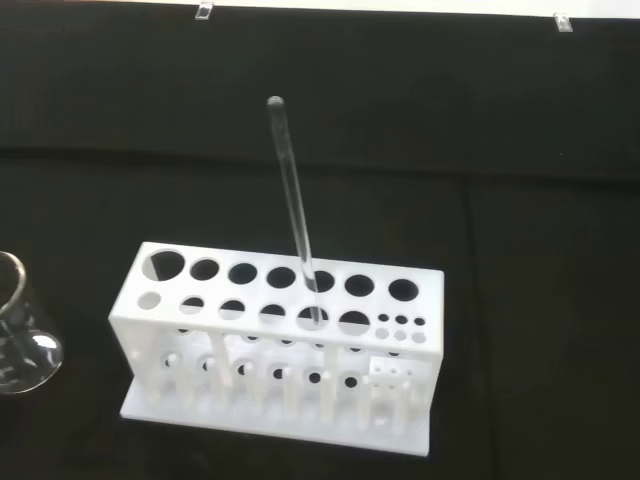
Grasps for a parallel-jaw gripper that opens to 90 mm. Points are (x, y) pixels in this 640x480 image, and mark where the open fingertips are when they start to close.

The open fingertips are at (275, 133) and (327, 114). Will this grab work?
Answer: No

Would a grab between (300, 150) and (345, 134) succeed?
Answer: No

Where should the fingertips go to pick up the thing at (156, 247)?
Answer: [[238, 163], [327, 139]]

